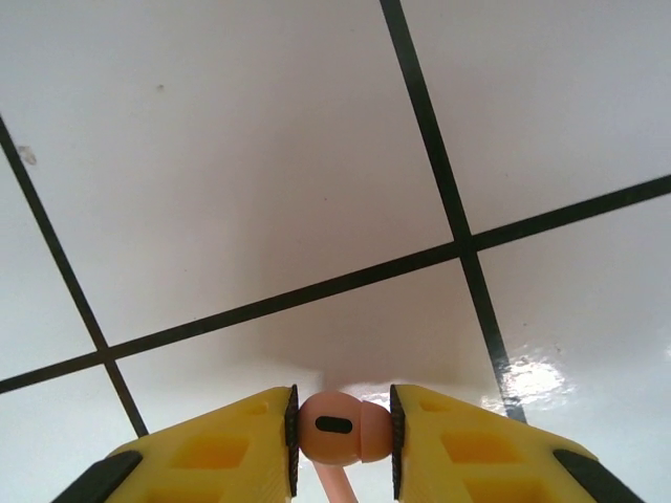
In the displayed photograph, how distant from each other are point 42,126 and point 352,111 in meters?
0.08

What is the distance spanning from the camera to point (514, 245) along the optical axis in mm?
92

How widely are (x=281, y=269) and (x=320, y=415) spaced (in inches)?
1.37

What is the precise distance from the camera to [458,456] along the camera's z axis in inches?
2.77

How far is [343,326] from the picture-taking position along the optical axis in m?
0.10

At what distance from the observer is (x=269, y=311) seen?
0.10 meters

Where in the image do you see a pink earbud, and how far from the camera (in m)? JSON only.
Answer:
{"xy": [355, 432], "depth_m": 0.090}

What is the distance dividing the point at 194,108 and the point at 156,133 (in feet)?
0.04

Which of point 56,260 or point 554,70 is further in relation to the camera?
point 56,260

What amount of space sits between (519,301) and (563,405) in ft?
0.09

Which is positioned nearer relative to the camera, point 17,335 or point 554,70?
point 554,70

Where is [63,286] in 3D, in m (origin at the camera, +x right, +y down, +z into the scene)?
(-0.074, 0.008, 0.111)

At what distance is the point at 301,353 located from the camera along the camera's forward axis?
0.10 m

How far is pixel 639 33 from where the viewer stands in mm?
80

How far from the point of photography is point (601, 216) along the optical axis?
88 millimetres

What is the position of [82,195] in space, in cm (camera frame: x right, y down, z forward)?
(-6.4, -1.5, 10.5)

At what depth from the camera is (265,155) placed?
0.10 meters
